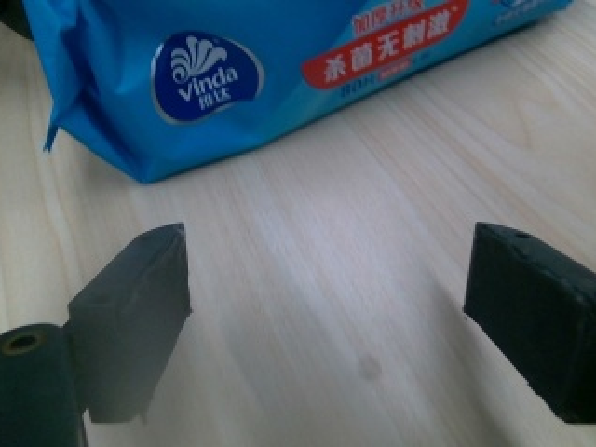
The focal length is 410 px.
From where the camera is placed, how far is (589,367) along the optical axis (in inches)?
2.44

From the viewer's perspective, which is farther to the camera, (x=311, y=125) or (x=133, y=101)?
(x=311, y=125)

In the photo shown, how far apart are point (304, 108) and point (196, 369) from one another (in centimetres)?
9.2

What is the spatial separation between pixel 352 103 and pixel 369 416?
109 mm

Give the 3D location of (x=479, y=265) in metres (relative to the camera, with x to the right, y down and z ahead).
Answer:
(0.039, 0.009, 0.088)

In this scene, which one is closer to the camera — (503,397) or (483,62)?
(503,397)

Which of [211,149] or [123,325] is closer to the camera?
[123,325]

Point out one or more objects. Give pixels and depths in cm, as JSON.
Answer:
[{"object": "pack", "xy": [205, 84], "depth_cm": 12.6}]

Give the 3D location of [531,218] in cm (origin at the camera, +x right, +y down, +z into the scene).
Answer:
(7.3, -0.1, 12.7)

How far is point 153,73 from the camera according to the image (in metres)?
0.118

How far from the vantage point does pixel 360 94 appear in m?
0.149

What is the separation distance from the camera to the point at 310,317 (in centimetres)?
11.7

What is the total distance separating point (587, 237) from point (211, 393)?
0.120 meters

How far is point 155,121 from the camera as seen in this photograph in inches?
5.00

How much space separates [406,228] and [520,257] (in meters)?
0.055

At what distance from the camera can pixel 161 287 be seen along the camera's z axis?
7.8 cm

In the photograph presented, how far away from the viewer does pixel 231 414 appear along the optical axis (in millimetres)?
106

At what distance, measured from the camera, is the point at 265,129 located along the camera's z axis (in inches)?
5.58
